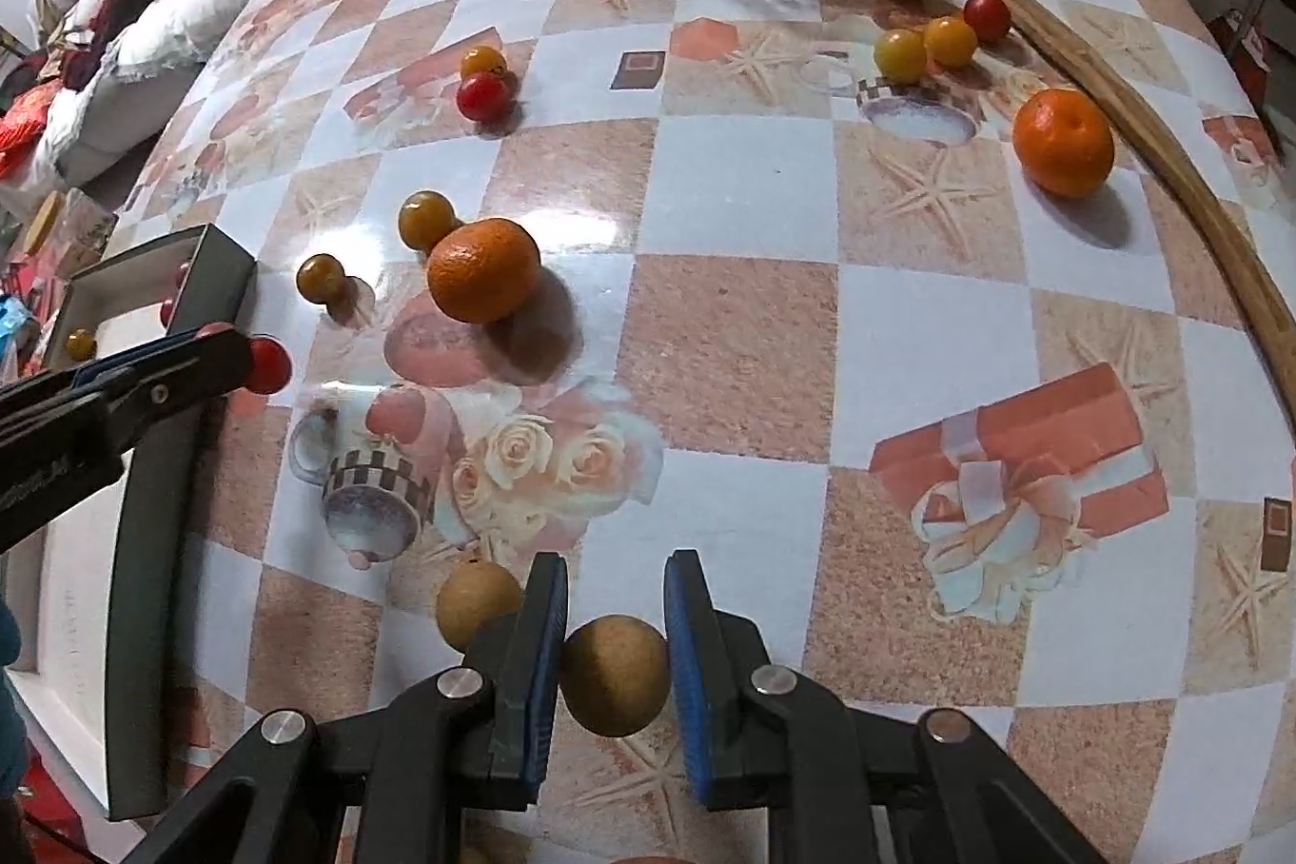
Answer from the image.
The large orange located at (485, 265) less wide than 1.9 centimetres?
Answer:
Nope.
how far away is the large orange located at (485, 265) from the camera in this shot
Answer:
16.7 centimetres.
